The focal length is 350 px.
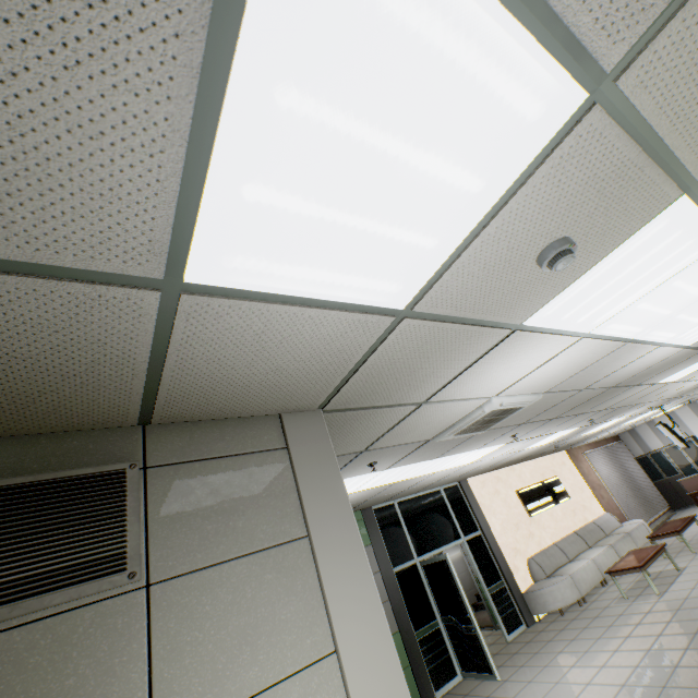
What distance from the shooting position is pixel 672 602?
20.7 feet

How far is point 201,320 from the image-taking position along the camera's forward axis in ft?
4.15

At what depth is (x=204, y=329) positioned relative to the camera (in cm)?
131

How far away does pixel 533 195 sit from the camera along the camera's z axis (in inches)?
50.9

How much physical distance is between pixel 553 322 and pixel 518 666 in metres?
7.10

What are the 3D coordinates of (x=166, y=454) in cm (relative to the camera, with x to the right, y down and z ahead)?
(-91, 52, 174)

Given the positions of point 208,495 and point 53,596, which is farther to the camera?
point 208,495

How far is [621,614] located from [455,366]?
7824 millimetres

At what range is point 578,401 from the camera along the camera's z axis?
5.28 m

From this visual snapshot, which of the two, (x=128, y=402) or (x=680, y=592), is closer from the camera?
(x=128, y=402)

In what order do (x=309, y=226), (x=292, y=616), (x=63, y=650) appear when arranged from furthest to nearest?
(x=292, y=616), (x=63, y=650), (x=309, y=226)

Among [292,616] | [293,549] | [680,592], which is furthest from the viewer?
[680,592]

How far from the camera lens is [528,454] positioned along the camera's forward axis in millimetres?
9594

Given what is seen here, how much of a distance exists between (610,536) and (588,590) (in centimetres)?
313

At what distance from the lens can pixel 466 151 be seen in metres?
1.04

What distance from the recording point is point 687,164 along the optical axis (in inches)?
56.4

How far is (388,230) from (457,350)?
49.0 inches

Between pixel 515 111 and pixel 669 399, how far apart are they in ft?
40.7

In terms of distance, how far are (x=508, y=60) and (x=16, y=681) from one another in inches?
91.7

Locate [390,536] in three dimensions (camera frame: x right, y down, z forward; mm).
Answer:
(916, 4082, 7617)

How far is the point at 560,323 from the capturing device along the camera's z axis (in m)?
2.42

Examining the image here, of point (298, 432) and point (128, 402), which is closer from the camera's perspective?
point (128, 402)

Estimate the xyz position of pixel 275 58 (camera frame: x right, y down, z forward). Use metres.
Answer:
(-0.15, -0.60, 0.72)
